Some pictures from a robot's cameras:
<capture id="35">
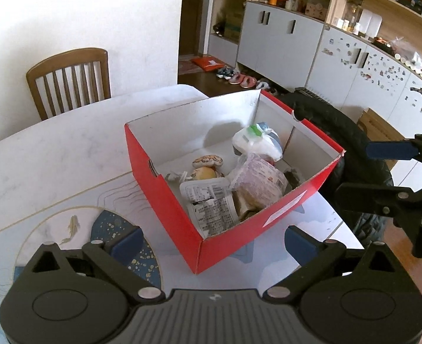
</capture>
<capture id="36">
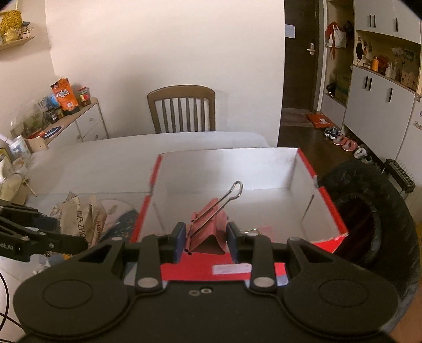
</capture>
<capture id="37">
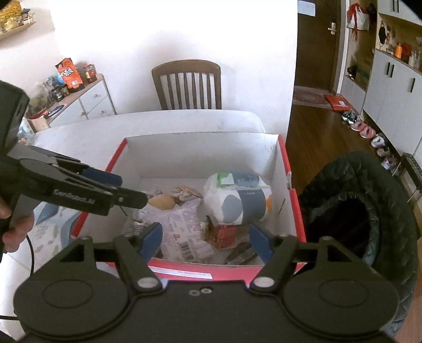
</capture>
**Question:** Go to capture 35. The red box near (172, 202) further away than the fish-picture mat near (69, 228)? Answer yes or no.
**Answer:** No

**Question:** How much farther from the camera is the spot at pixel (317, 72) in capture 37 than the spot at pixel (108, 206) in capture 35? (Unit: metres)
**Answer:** 1.801

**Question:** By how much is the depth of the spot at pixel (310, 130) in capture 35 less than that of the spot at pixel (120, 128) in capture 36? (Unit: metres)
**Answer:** 0.970

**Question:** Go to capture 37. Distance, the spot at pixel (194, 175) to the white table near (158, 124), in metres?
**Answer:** 0.259

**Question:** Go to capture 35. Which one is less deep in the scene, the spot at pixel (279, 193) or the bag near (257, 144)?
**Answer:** spot at pixel (279, 193)

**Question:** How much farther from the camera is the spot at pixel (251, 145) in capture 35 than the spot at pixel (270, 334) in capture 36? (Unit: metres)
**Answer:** 0.301

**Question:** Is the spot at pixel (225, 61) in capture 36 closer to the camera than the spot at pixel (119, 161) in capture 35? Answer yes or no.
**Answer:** No

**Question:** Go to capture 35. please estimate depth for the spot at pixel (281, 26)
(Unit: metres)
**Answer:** 1.699

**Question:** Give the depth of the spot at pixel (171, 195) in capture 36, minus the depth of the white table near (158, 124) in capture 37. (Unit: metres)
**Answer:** -0.131

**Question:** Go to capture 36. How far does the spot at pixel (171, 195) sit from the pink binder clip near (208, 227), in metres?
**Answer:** 0.299

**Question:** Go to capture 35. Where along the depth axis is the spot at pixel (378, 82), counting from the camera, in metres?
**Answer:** 1.192

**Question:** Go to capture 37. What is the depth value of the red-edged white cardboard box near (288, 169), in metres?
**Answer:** 0.241

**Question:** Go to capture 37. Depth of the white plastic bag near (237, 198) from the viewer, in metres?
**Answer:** 0.249

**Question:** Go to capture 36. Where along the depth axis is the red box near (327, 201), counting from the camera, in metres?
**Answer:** 0.247

